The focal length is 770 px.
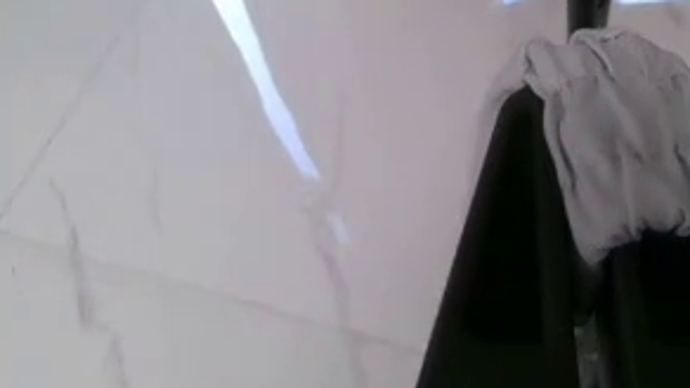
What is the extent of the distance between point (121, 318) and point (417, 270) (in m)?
0.463

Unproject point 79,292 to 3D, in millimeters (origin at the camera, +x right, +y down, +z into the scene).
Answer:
(-408, 151, 1335)

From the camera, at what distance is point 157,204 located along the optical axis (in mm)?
1377

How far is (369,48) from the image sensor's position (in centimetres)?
142.9

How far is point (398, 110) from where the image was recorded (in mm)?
1362

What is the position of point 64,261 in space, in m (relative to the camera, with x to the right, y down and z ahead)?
(-0.440, 0.104, 1.364)

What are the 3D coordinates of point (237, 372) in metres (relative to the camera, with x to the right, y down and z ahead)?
(-0.151, 0.263, 1.226)

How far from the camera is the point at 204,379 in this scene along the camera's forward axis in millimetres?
1231

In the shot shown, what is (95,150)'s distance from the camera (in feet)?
4.754

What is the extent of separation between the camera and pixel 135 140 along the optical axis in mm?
1443

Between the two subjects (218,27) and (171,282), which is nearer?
(171,282)

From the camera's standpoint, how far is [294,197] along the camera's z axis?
4.369ft

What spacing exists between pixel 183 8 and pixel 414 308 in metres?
0.767

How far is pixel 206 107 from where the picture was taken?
4.739 ft

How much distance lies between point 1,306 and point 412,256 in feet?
2.142

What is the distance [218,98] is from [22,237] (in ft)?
1.271

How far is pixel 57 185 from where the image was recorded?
1432mm

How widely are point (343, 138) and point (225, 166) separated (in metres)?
0.206

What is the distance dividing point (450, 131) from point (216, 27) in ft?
1.680
